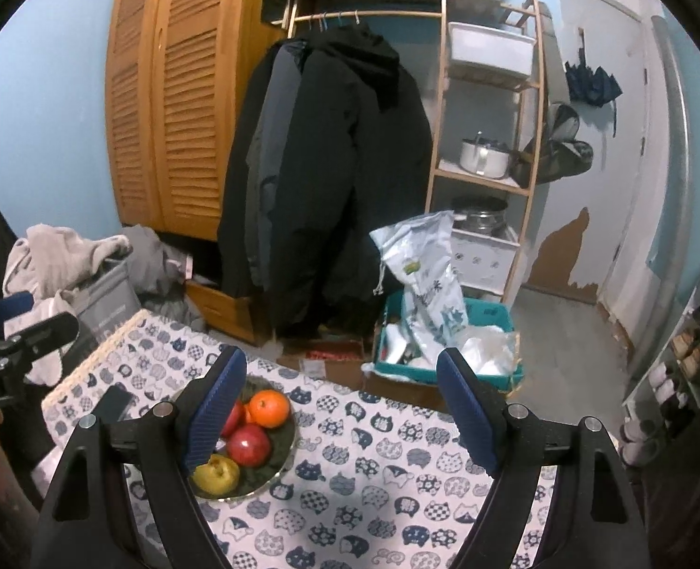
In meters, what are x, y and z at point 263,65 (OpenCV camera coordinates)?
(-0.217, -0.552, 0.556)

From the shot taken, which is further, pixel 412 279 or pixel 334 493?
pixel 412 279

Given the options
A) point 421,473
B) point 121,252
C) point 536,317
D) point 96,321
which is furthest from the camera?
point 536,317

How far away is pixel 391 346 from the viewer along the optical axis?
0.681 meters

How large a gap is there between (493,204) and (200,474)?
0.989 metres

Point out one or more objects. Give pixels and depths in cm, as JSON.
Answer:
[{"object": "bowl", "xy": [284, 447], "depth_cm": 38.3}, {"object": "dark phone", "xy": [115, 402], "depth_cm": 39.9}, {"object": "pear", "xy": [216, 475], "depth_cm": 29.0}, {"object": "apple", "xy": [249, 446], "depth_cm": 34.7}]

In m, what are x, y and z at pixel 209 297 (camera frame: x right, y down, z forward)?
(-0.527, 0.053, 1.001)

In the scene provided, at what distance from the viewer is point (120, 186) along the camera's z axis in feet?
2.937

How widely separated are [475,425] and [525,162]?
0.901 metres

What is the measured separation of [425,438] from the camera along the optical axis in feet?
1.382

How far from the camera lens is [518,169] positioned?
746mm

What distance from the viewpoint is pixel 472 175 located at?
696 mm

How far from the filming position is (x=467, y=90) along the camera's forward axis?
0.785 m

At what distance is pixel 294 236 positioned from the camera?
0.606 m

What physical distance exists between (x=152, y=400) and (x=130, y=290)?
34.2 centimetres

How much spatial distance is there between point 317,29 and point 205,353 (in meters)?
0.954

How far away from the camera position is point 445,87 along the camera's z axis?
2.642 ft

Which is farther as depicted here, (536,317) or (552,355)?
(536,317)
